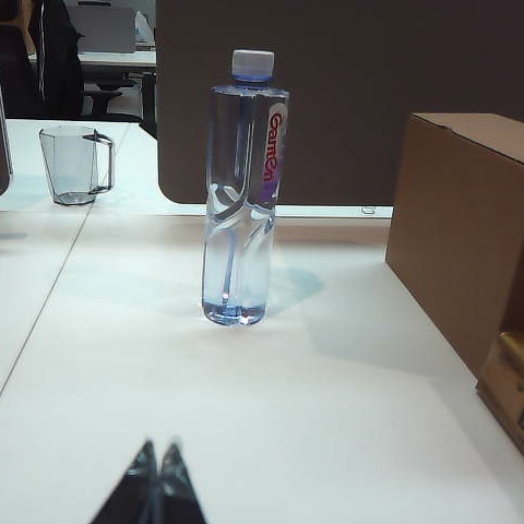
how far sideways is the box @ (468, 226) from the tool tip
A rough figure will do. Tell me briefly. Roughly 22 centimetres right for the box @ (468, 226).
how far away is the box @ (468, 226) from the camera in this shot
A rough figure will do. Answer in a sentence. That's 41 centimetres.
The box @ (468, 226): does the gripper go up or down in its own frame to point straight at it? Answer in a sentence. It's down.
